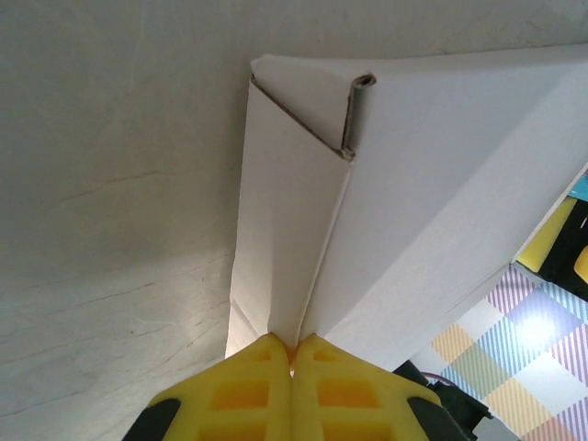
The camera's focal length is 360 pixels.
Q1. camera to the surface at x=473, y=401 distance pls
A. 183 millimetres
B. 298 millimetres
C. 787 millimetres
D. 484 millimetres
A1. D

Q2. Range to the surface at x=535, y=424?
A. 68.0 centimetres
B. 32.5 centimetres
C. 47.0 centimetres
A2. A

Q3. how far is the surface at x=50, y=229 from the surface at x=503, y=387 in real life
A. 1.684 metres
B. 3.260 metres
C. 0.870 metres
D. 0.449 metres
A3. C

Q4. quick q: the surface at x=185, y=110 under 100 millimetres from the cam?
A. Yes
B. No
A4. A

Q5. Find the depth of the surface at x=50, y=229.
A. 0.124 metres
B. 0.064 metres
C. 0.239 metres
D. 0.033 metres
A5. B

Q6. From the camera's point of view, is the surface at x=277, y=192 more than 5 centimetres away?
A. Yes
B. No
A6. A

